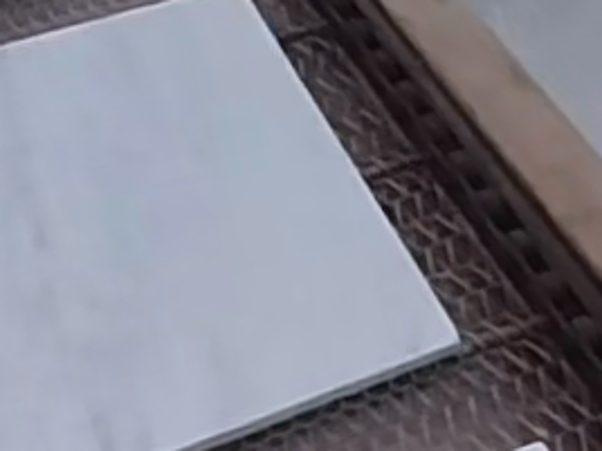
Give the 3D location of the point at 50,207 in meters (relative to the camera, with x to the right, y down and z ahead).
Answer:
(-0.127, -0.010, 0.694)

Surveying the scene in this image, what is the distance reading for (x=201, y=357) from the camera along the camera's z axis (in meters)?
0.628

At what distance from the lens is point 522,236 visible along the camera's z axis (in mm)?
672

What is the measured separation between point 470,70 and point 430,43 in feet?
0.114

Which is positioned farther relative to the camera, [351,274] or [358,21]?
[358,21]

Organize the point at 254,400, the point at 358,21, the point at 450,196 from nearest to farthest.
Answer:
the point at 254,400
the point at 450,196
the point at 358,21

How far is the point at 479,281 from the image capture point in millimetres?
662

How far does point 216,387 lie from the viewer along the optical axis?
618 mm

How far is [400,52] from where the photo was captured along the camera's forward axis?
0.773m

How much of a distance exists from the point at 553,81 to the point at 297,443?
4.473 feet

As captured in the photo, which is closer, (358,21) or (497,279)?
(497,279)

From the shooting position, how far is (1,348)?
63.8 cm

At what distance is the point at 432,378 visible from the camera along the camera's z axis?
62.5 centimetres

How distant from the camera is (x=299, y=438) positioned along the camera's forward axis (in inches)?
24.09

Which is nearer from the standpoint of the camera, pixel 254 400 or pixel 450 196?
pixel 254 400

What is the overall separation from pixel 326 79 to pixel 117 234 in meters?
0.160

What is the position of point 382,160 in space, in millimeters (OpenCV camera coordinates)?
(45, -35, 716)

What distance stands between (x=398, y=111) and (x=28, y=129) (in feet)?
0.664

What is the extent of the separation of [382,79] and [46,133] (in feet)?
0.620

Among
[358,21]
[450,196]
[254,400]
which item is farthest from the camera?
[358,21]

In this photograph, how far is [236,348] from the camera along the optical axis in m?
0.628

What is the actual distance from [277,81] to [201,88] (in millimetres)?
42

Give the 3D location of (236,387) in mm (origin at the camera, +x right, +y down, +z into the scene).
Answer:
(-29, 74, 618)
